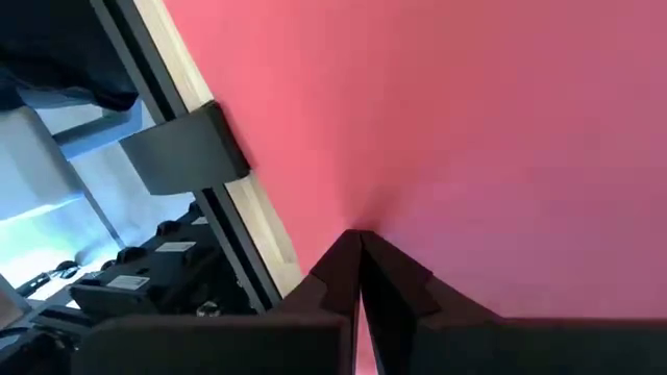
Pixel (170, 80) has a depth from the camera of 11.2 centimetres.
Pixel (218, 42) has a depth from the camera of 9.6 centimetres.
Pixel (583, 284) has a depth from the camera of 9.0 centimetres.
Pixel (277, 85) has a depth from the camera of 9.5 centimetres.
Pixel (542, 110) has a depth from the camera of 7.4 centimetres.
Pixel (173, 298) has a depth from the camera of 22.8 centimetres.
